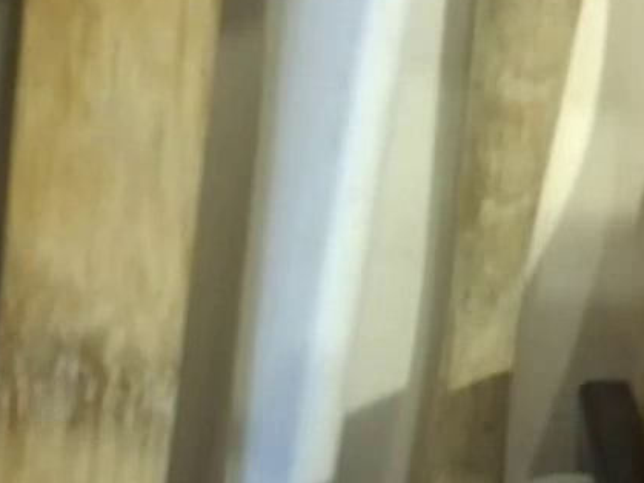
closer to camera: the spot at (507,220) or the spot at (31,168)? The spot at (31,168)
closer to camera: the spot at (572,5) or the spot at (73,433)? The spot at (73,433)
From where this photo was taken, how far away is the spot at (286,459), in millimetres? 142 mm
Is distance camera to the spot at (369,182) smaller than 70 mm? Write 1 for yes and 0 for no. 0
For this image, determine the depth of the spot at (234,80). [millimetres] 154 mm
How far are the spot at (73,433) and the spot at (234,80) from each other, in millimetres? 50 mm
